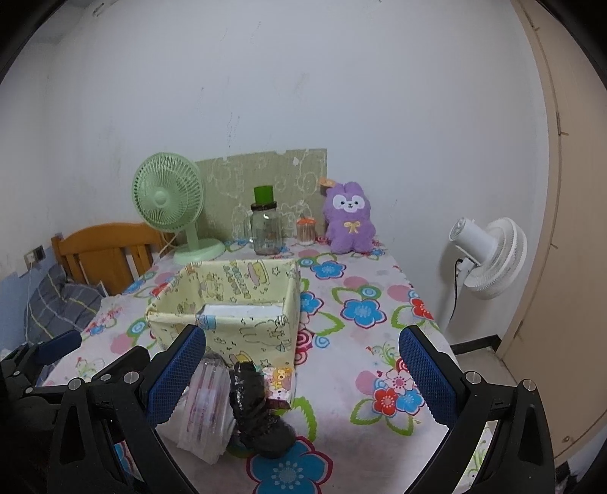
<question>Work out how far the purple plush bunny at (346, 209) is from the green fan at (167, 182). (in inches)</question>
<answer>approx 18.8 in</answer>
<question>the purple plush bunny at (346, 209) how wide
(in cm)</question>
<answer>Roughly 12.2 cm.</answer>
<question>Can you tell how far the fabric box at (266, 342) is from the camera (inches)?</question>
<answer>The camera is 10.4 in from the fabric box at (266, 342).</answer>
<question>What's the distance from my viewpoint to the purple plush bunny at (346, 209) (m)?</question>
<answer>It's roughly 0.627 m from the lens.</answer>
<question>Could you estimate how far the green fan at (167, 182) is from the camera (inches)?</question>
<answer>19.0 in, roughly.</answer>
